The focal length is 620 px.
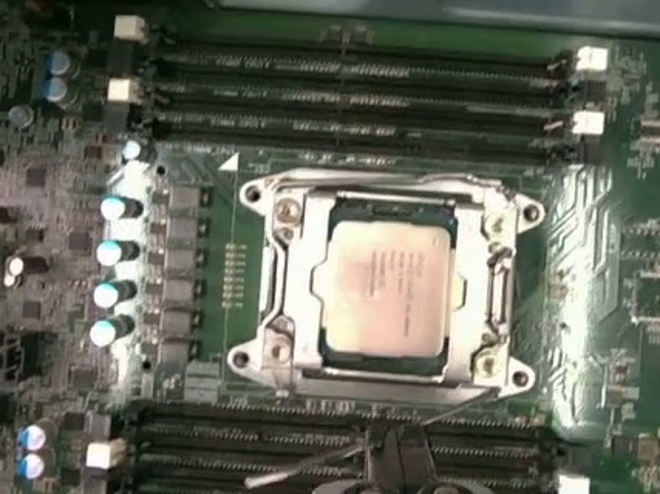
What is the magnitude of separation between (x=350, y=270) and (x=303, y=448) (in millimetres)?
61

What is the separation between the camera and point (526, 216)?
0.675 feet

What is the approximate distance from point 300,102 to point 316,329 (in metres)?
0.075

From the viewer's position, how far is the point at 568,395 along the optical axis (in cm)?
20.6

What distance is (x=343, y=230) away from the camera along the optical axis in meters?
0.200

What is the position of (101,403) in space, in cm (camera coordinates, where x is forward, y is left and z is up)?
(21.3, 7.7, -5.3)

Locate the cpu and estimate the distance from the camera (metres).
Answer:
(385, 283), 0.199 metres

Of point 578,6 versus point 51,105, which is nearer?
point 578,6

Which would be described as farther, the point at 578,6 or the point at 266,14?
the point at 266,14

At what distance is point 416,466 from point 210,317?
10.0 centimetres

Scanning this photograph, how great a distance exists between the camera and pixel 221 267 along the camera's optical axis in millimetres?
209

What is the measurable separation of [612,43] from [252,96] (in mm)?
125

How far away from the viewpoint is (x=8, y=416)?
8.41 inches

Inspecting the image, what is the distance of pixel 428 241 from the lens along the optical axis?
198mm

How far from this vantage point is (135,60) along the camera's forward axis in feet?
0.641

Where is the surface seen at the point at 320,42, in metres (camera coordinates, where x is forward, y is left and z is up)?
(0.203, 0.003, 0.069)

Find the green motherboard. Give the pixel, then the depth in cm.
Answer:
(640,280), 20.4 cm

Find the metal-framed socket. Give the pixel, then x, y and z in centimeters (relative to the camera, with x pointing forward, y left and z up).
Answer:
[272,280], at (20.4, 1.9, -1.1)

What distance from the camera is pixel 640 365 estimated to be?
0.673 feet
